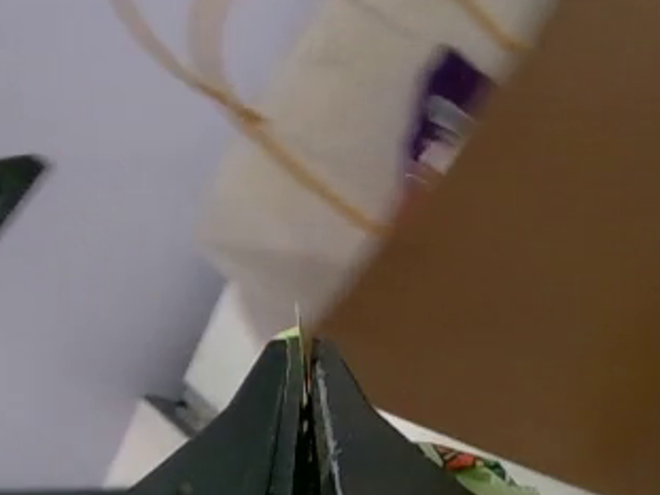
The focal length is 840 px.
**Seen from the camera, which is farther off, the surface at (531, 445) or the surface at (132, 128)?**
The surface at (132, 128)

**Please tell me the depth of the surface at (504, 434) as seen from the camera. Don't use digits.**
Three hundred seventy-one millimetres

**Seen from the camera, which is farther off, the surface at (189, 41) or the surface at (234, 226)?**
The surface at (189, 41)

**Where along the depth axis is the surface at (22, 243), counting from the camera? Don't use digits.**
Seven hundred ninety millimetres

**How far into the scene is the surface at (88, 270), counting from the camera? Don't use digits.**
Eight hundred thirty-four millimetres

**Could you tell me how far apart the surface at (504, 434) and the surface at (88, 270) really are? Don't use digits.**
Five hundred sixty-six millimetres

